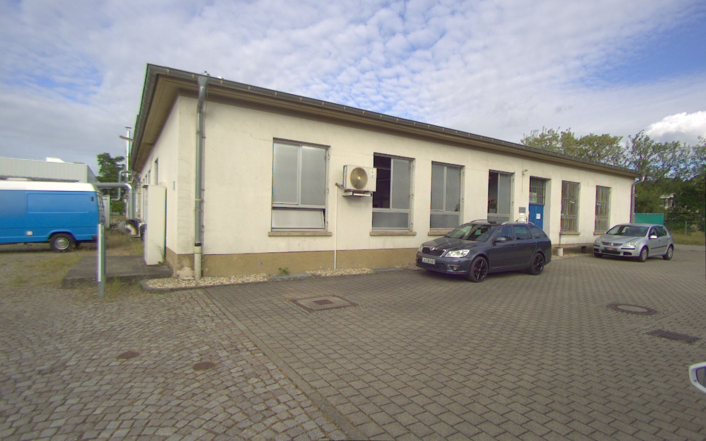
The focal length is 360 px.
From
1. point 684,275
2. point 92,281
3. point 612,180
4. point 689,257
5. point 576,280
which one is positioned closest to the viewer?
point 92,281

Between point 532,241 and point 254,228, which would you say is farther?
point 532,241

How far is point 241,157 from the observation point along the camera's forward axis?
8492mm

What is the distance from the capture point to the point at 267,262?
352 inches

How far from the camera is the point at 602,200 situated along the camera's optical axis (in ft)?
61.8

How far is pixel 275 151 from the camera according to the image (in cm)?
918

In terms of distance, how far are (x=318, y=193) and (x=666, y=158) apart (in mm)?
48023

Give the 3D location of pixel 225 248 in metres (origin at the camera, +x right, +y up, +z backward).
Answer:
(-3.00, -0.56, -8.38)

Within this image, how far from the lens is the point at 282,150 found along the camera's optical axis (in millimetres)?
9241

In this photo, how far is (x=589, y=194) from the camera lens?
17.8 metres

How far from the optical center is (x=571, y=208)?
17199 mm

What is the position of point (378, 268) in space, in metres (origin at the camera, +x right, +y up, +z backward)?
(0.63, -1.17, -9.78)

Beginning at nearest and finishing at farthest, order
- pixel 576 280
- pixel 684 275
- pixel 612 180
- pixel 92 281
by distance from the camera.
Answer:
pixel 92 281
pixel 576 280
pixel 684 275
pixel 612 180

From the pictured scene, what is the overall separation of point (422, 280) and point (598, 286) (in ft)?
13.5

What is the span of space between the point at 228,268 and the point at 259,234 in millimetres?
1040

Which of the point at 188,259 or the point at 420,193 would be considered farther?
the point at 420,193

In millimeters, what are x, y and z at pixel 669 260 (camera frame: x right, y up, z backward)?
(11636, -1324, -13413)

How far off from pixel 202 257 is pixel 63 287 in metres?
2.56

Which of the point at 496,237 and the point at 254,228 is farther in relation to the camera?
the point at 496,237

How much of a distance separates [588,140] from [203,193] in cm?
5126

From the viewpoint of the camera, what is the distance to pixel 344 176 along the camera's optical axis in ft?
31.1

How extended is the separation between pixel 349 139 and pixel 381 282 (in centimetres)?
414

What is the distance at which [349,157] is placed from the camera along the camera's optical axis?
10.2m
